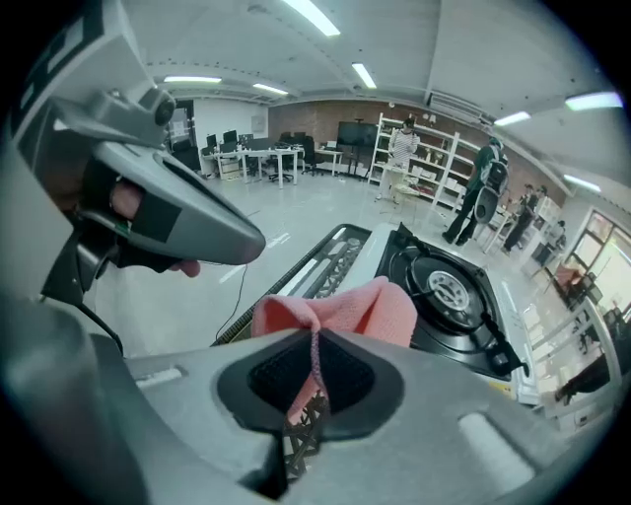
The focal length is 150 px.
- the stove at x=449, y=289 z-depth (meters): 0.173
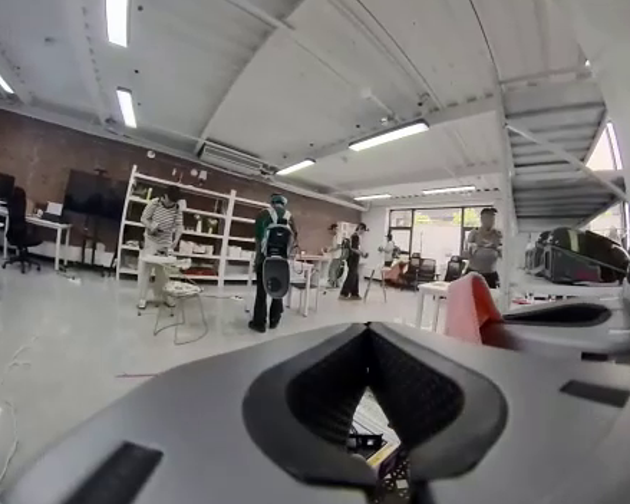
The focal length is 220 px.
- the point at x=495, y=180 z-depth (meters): 3.484
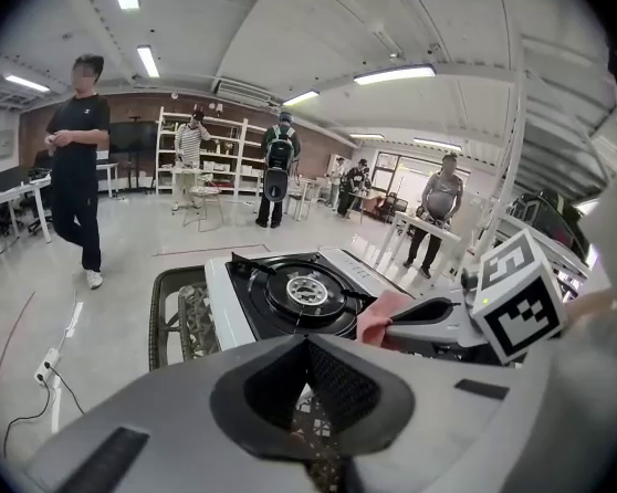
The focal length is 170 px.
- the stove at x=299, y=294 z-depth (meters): 0.258
